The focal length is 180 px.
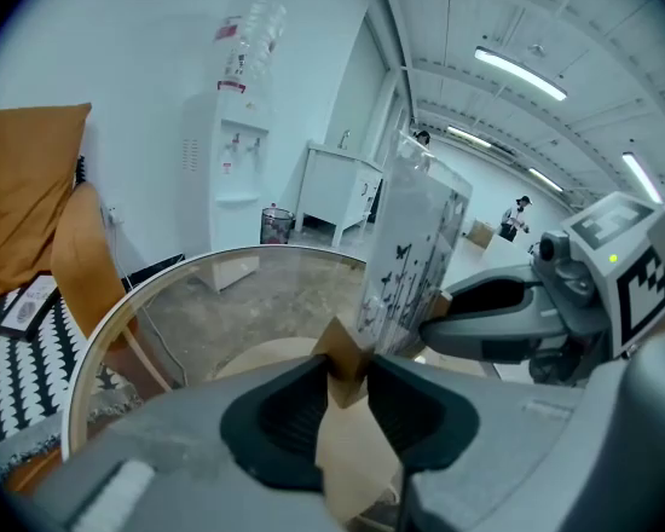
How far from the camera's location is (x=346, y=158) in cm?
126.3

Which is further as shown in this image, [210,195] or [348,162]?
[348,162]

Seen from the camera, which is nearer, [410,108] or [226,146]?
[226,146]

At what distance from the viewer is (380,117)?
2445mm

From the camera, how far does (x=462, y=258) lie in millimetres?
2451

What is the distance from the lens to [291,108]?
97.1 cm

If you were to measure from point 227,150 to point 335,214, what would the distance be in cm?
102.4

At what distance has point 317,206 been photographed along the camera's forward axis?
1.513 meters

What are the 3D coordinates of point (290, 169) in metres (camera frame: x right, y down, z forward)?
(-0.325, -0.735, 1.283)

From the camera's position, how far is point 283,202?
1.384m

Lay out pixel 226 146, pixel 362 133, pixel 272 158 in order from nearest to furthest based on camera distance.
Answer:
pixel 226 146 < pixel 272 158 < pixel 362 133

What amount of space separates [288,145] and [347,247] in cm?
96.4

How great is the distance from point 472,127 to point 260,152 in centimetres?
495.2

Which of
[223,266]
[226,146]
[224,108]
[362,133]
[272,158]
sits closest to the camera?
[223,266]

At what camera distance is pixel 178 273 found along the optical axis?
0.252 m

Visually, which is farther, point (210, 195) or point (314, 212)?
point (314, 212)

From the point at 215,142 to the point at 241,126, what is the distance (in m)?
0.115

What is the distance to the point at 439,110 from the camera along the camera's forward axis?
304.2 centimetres

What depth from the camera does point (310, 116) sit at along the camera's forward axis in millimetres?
1157

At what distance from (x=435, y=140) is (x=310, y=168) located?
177.99 inches

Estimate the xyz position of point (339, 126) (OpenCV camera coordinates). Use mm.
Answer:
(62, -1639, 1815)

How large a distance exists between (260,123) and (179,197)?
462mm

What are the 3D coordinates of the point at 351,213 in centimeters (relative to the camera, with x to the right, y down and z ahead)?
(16.5, -46.8, 157.0)
